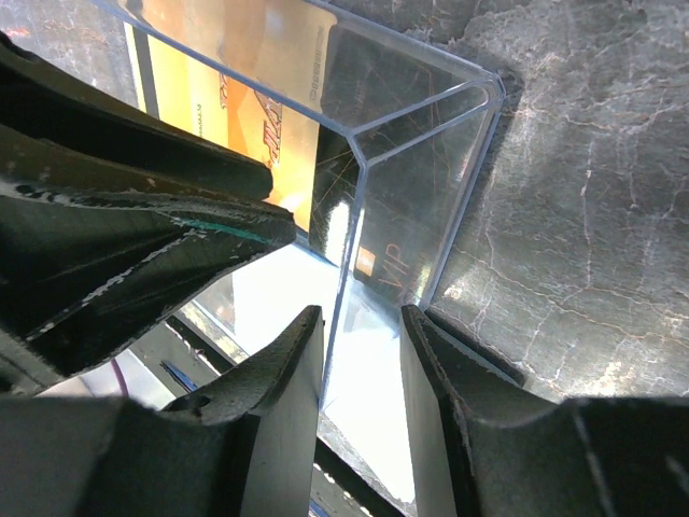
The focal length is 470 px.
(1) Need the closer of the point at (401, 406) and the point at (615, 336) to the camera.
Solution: the point at (615, 336)
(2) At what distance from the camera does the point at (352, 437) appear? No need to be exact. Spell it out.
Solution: eleven inches
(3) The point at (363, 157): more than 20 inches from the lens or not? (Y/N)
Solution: N
